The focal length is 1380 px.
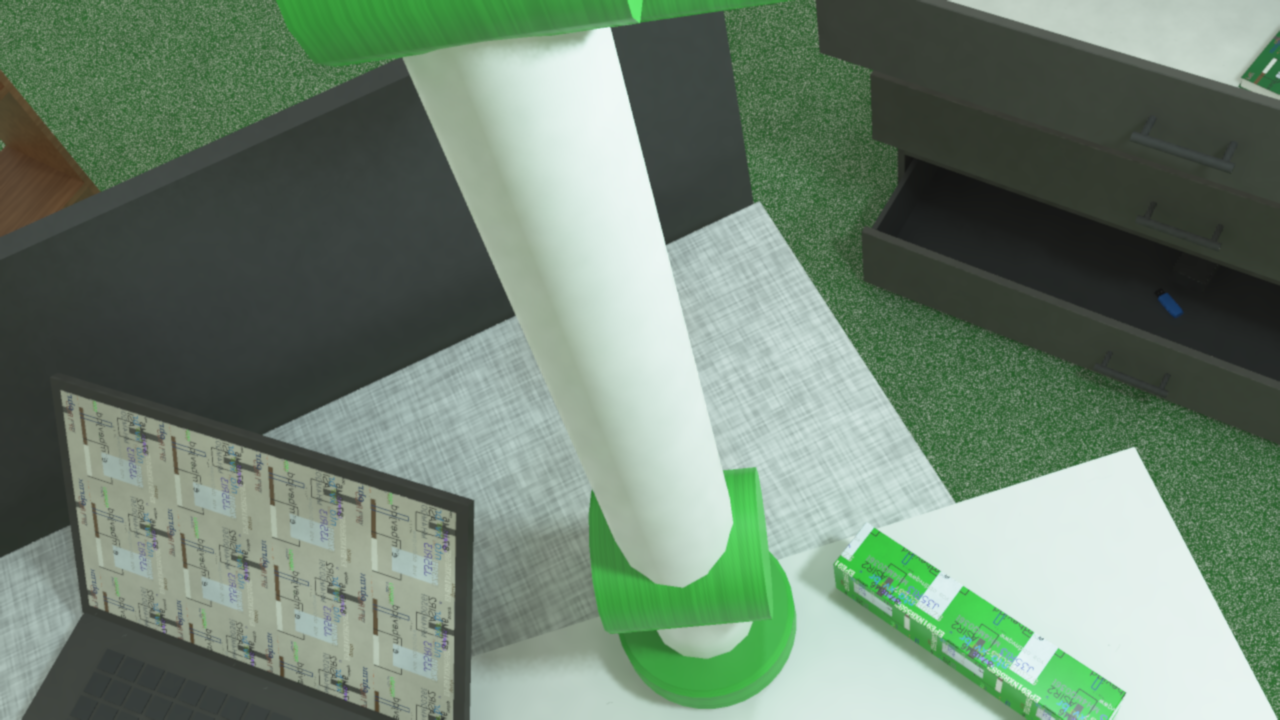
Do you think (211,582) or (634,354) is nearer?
(634,354)

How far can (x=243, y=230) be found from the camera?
40.27 inches

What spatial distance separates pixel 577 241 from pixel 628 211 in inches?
0.96

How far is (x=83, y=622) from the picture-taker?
107.3 cm

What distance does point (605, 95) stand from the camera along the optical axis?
500 mm

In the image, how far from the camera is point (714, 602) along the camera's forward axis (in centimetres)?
84.2

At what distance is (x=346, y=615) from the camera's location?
960 mm

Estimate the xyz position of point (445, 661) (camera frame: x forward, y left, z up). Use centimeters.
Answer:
(94.0, 13.2, -20.5)

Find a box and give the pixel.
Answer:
[971,633]

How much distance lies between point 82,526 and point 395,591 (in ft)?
0.901

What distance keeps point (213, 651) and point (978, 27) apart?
3.168 feet

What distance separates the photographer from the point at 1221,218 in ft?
5.456

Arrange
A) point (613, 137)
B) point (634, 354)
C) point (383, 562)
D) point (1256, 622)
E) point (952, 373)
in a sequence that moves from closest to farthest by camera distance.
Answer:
1. point (613, 137)
2. point (634, 354)
3. point (383, 562)
4. point (1256, 622)
5. point (952, 373)

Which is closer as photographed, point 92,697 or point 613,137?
point 613,137

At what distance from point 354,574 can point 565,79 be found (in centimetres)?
55.1

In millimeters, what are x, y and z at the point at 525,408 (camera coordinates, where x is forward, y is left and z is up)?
(1119, 93, -39)

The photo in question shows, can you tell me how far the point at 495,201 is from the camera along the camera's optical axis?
52.4cm

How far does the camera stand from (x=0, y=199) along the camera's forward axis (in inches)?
77.78
